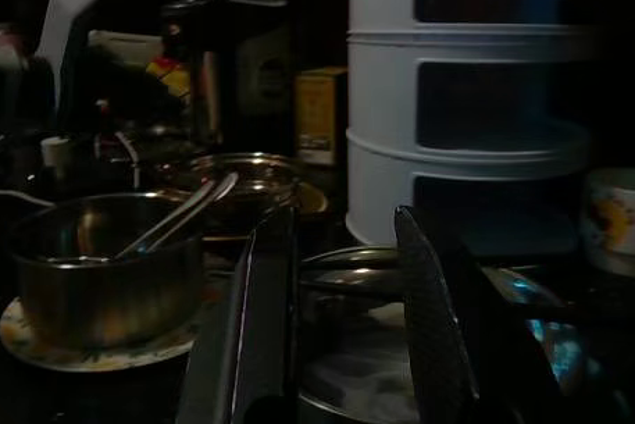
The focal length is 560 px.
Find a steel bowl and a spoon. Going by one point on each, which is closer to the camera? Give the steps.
Steel bowl: at (86, 300), depth ~ 38.4 cm
Spoon: at (185, 213), depth ~ 45.4 cm
Depths: 38.4 < 45.4
Closer to the camera: steel bowl
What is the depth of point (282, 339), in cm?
7.1
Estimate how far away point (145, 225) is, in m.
0.468
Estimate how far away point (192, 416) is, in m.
0.065
